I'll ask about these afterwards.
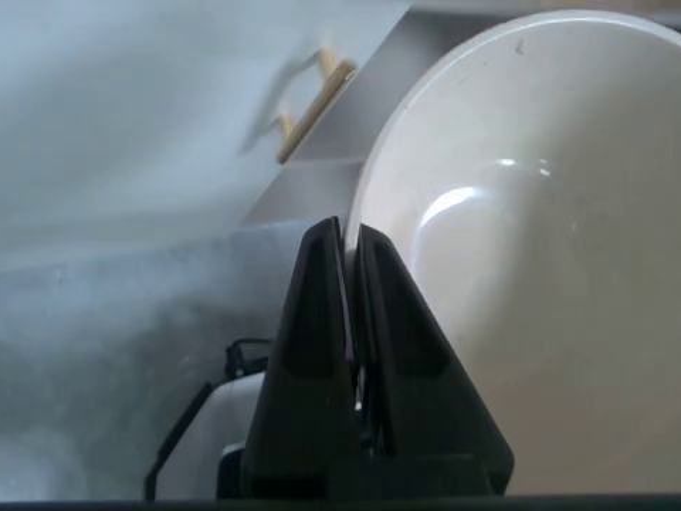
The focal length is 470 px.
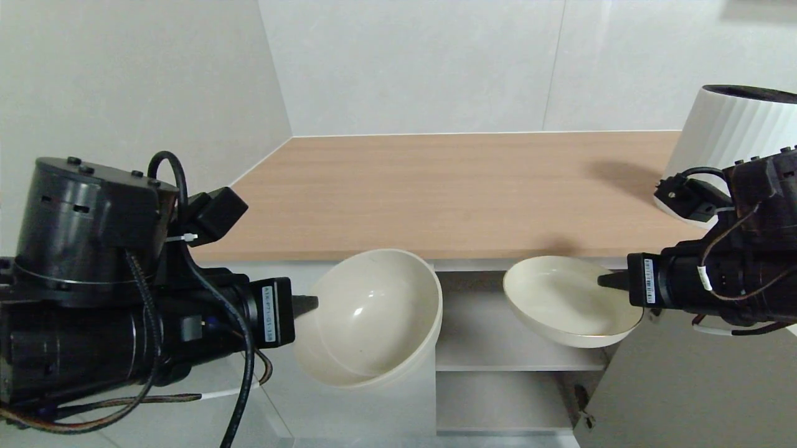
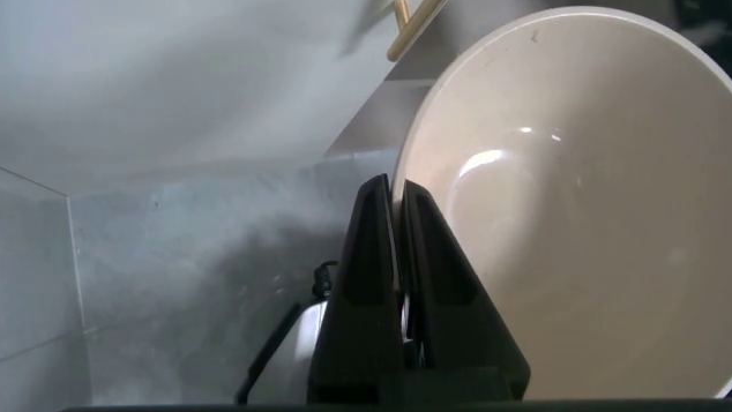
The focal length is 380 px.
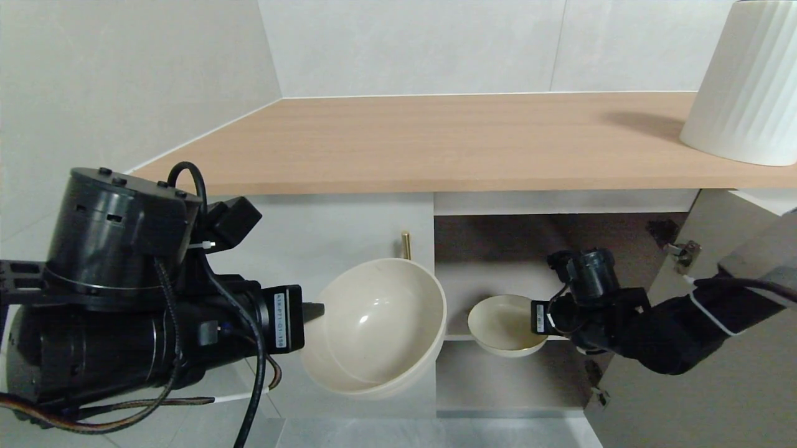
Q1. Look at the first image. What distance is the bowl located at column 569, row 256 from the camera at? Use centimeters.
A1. 18.5 cm

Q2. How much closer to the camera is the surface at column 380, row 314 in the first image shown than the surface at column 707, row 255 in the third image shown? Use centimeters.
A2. 5.6 cm

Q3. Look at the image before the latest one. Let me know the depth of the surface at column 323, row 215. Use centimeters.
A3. 81.6 cm

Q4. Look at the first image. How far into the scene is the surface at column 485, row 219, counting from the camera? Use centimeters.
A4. 18.2 cm

